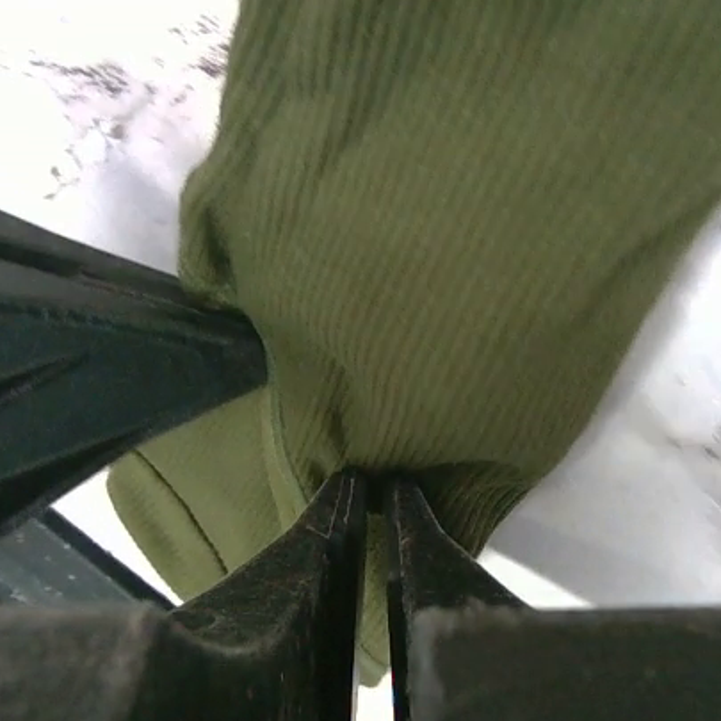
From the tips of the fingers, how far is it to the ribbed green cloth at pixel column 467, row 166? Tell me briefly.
About 7 cm straight-line.
